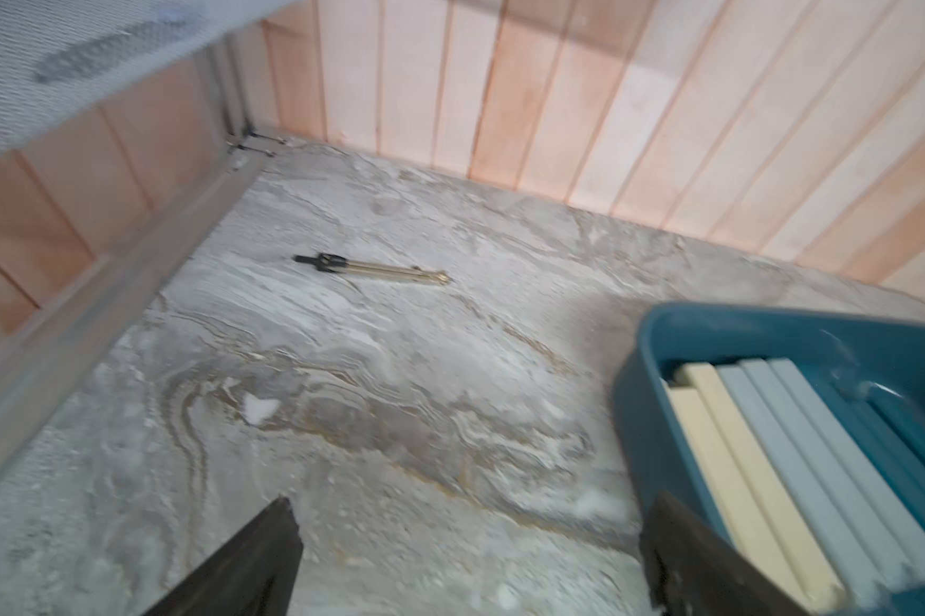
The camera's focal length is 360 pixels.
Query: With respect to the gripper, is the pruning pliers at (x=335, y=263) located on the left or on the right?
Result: left
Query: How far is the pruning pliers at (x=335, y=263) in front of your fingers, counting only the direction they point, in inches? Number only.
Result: 8.7
